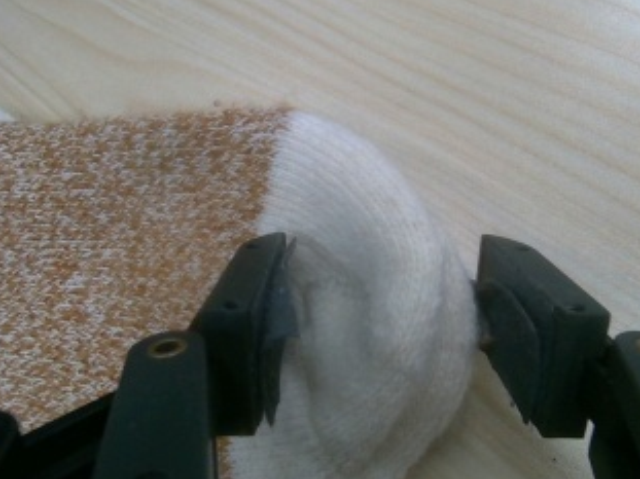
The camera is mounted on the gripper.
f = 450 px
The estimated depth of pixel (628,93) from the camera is 12.7cm.
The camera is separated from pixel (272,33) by 16.5cm.
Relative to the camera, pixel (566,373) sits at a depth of 6.7cm.
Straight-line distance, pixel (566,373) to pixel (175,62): 16.4cm.
